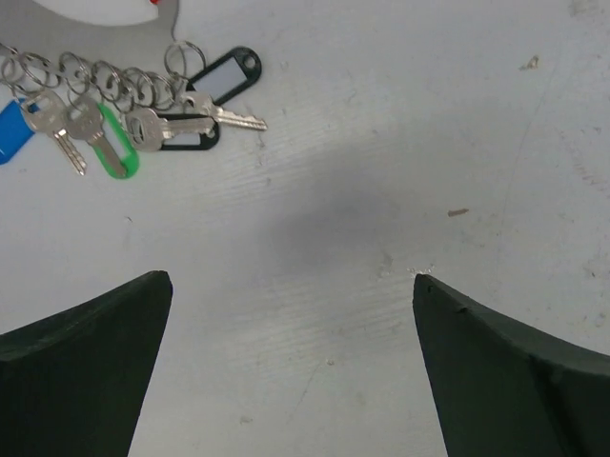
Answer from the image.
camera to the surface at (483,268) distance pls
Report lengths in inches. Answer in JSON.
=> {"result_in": 9.9}
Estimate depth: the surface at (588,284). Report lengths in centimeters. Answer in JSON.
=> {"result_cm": 24.9}
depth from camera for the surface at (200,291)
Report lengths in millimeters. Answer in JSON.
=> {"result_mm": 264}
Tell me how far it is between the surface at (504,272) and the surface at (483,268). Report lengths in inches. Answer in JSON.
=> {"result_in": 0.5}
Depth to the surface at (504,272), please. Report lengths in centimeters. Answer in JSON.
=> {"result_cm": 25.1}
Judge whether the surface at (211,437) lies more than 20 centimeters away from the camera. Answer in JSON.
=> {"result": true}
